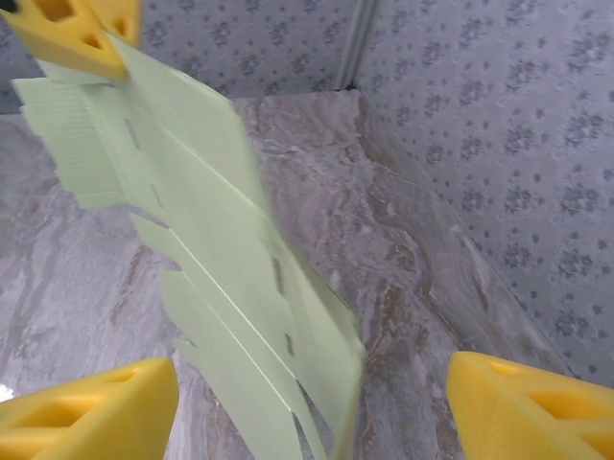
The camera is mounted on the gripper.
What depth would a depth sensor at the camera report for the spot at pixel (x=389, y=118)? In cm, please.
~79.3 centimetres
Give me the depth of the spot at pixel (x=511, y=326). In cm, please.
~53.2 centimetres
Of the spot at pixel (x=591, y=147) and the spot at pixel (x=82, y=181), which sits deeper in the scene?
The spot at pixel (x=591, y=147)
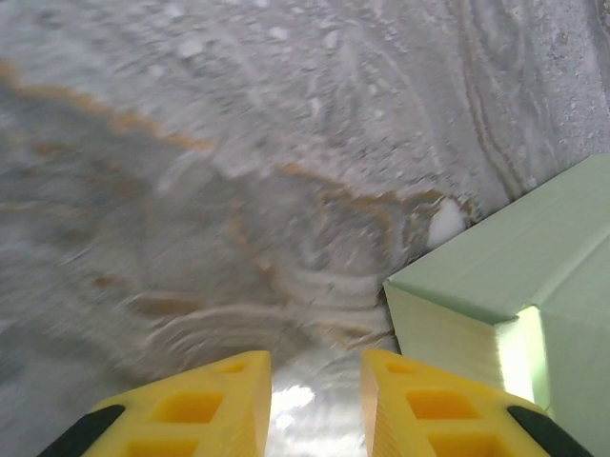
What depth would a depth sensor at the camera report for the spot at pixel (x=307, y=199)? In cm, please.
~9.8 centimetres
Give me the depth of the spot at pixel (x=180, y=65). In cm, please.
~7.9 centimetres
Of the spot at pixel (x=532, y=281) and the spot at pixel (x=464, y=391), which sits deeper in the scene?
The spot at pixel (x=532, y=281)
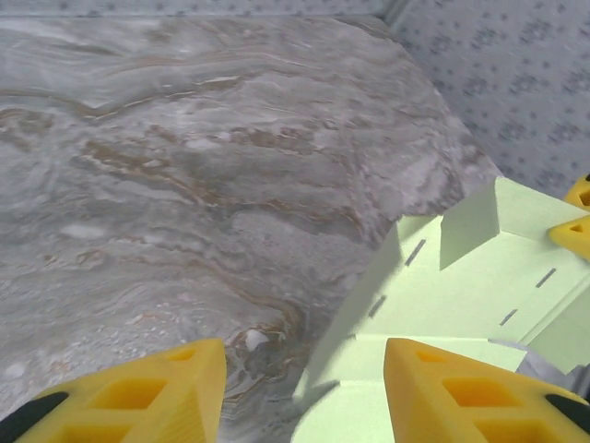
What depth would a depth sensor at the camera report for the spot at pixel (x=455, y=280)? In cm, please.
~24.6 centimetres
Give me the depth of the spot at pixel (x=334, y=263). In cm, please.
~41.4 centimetres
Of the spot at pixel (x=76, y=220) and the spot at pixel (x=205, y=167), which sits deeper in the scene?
The spot at pixel (x=205, y=167)
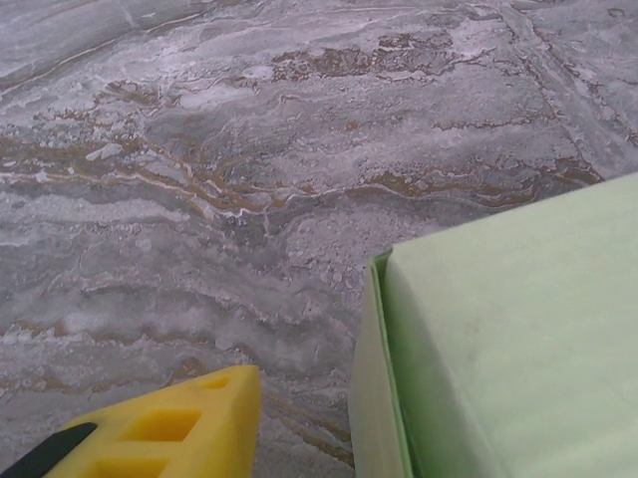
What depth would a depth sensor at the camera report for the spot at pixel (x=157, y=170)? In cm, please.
~18.3 centimetres
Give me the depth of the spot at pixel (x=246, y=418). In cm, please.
~8.2 centimetres
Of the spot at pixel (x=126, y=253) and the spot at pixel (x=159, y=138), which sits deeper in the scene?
The spot at pixel (x=159, y=138)
